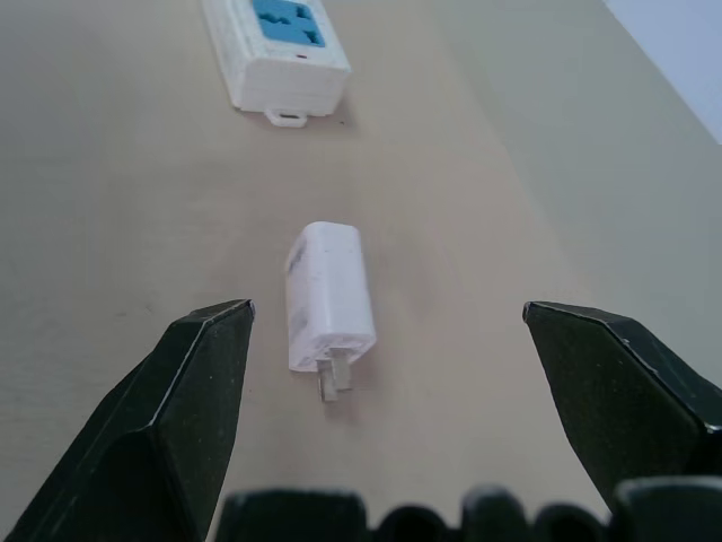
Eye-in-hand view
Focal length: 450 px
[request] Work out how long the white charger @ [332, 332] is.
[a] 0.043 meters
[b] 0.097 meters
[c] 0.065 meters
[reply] c
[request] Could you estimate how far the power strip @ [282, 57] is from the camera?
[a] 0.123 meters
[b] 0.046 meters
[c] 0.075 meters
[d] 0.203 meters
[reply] d
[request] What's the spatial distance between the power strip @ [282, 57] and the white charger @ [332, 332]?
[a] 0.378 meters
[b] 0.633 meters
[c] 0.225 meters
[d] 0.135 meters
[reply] d
